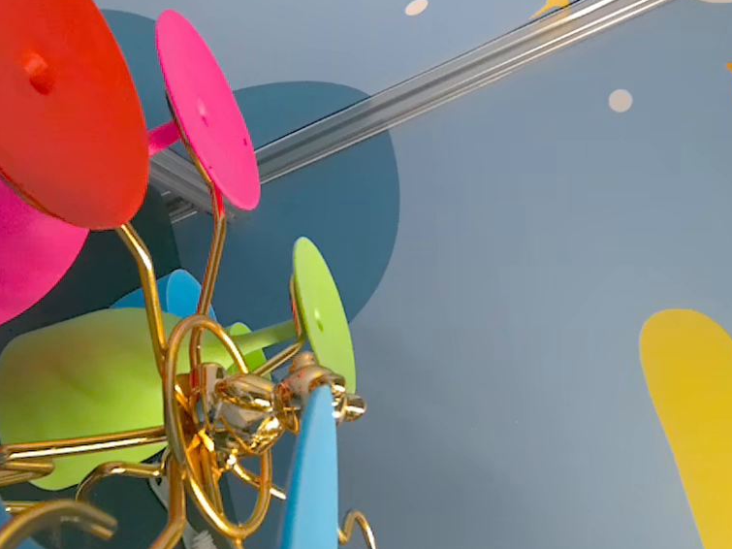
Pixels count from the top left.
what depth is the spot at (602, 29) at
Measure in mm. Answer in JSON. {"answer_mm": 825}
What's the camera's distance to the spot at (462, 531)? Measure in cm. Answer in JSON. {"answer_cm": 80.3}
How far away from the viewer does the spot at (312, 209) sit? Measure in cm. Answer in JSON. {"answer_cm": 88.6}
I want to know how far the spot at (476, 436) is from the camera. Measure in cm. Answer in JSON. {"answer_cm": 81.1}
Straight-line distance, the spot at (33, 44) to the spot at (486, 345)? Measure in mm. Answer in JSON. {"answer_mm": 724}
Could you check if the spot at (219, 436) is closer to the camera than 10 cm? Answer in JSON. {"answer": false}
